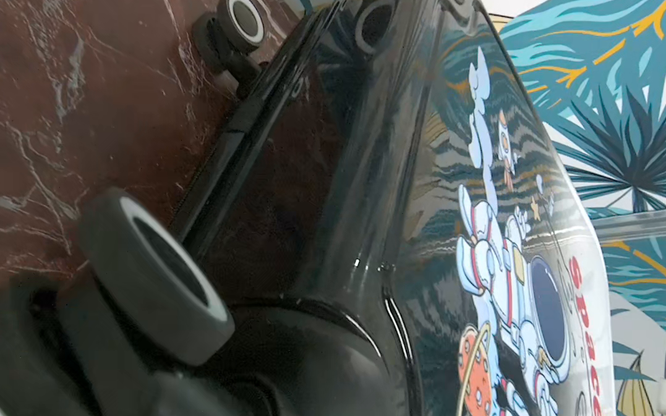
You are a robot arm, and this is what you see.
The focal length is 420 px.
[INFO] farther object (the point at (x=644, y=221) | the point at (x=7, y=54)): The point at (x=644, y=221)
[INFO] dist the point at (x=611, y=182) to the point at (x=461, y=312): 30.1 in
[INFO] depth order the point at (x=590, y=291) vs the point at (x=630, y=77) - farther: The point at (x=630, y=77)
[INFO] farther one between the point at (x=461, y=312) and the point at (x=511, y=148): The point at (x=511, y=148)
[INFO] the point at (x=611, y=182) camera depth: 33.4 in
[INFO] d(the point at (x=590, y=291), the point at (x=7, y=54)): 20.4 in
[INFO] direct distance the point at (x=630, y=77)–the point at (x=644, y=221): 14.1 in
